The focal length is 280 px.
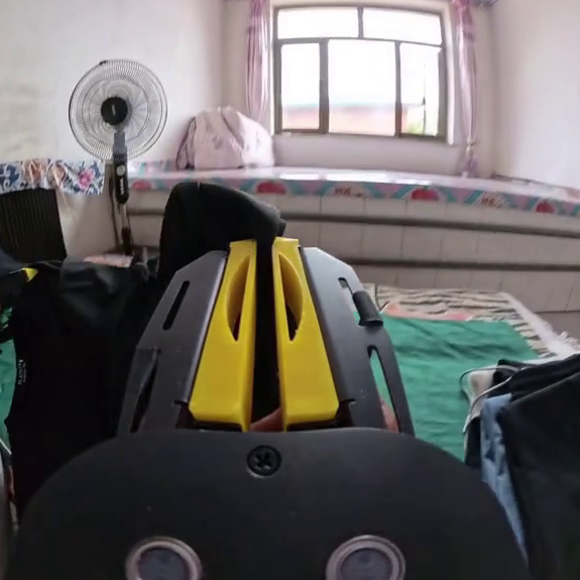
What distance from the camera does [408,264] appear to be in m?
1.719

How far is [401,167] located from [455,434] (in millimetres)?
3486

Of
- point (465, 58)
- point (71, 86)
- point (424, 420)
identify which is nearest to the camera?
point (424, 420)

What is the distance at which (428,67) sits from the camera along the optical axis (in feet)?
9.011

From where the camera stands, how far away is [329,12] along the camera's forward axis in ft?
8.577

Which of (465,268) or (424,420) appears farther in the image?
(465,268)

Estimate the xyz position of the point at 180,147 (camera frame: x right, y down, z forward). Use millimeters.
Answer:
(-1201, -1522, 2673)

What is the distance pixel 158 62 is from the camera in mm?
1946

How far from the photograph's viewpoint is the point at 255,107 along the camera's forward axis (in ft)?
10.584

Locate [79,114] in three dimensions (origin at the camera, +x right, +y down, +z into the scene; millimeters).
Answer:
(-1115, -882, 1038)

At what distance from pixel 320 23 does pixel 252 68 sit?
45.62 inches

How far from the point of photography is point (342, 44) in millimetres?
2808

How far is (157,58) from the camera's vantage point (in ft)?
6.272

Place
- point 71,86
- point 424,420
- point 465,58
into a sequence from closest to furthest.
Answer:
point 424,420 < point 71,86 < point 465,58

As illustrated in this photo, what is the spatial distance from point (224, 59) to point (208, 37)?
465mm

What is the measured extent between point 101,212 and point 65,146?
555mm

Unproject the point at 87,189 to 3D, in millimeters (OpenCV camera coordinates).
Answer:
(-1366, -634, 1519)

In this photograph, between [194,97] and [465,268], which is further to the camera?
[194,97]

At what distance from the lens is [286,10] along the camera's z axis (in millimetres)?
2672

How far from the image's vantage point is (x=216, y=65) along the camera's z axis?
288.7cm

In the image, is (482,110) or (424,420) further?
(482,110)

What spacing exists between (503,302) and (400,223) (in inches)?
30.55

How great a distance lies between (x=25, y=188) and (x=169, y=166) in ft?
5.682
